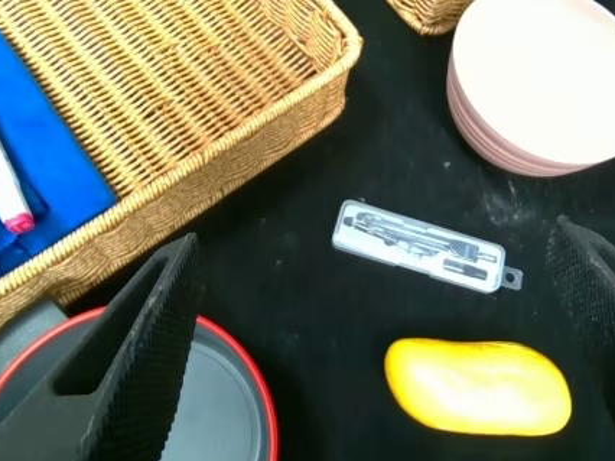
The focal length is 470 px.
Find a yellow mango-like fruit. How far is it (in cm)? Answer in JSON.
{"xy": [482, 388], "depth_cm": 28.0}
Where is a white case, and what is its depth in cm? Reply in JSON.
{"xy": [380, 236], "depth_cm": 33.6}
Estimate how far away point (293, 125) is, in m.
0.323
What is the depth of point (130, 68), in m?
0.348
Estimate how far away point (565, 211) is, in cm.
37.4
